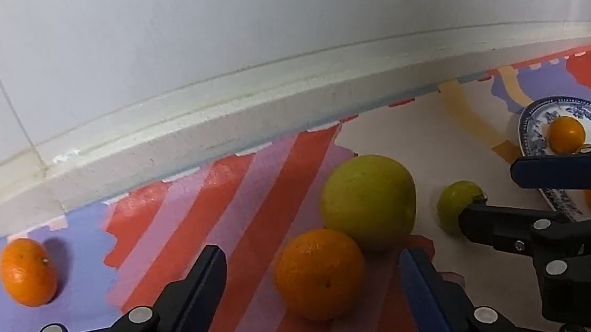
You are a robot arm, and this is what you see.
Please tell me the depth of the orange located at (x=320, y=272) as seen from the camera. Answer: Depth: 12.7cm.
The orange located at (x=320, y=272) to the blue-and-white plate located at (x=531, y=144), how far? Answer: That's roughly 19.0cm.
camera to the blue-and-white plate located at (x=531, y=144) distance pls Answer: 20.8cm or so.
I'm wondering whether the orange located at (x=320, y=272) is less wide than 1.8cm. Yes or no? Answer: No
